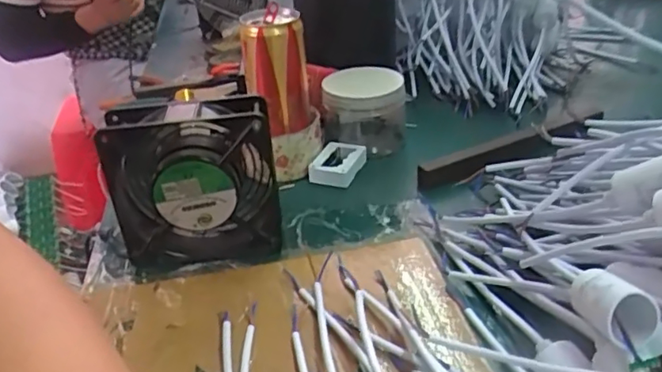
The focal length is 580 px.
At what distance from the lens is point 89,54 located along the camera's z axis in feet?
4.198

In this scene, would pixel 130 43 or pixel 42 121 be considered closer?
pixel 130 43

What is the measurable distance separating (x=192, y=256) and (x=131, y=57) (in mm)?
944

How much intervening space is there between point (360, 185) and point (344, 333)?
18.6 centimetres

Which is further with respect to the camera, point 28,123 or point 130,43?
point 28,123

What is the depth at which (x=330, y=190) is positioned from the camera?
1.754 ft

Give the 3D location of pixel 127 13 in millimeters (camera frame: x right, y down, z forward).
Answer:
(-437, -371, 1247)

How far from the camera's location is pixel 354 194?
523mm

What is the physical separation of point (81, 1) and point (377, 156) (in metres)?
0.926

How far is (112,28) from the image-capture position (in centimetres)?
125.9

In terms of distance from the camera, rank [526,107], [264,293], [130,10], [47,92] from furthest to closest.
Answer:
1. [47,92]
2. [130,10]
3. [526,107]
4. [264,293]

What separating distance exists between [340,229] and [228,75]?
1.051 ft

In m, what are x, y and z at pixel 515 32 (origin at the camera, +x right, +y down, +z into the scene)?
(0.226, -0.188, 0.710)

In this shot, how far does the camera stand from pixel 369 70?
60.3 cm

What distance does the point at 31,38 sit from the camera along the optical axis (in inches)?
48.89

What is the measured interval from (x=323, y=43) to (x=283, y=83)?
454 millimetres

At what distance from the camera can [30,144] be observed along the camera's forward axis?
1880 millimetres

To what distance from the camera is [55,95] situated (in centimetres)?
179.1

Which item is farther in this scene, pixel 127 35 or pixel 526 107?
pixel 127 35

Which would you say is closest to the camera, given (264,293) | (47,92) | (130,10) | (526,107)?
(264,293)

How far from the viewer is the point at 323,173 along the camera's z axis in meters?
0.541

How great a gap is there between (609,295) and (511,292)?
0.323 feet

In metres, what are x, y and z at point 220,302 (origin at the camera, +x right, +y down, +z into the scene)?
(-0.080, 0.085, 0.424)
